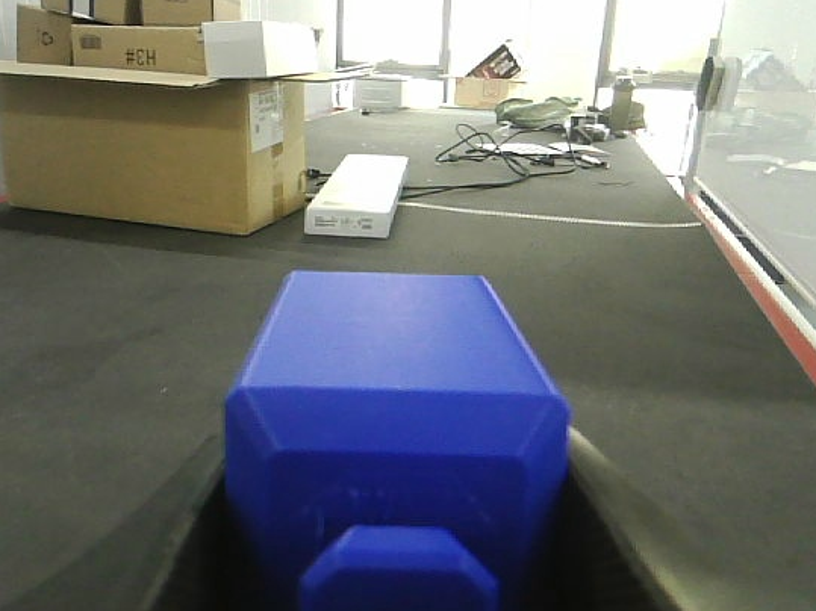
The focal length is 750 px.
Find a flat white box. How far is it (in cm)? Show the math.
Location: (358, 194)
Opposite edges: (315, 193), (398, 198)
Size in pixels = sqrt((398 - 315)^2 + (198 - 193)^2) = 83 px
True size: about 14.7 cm
Distance from the camera = focal length * true size / size in pixels = 750 * 14.7 / 83 = 132.8 cm
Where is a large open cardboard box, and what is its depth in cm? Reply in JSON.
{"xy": [130, 148], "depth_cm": 119.6}
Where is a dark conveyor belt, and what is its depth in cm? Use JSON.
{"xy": [70, 354], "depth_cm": 75.7}
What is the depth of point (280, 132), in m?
1.267
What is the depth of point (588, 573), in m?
0.093
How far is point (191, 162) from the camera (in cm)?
117.8
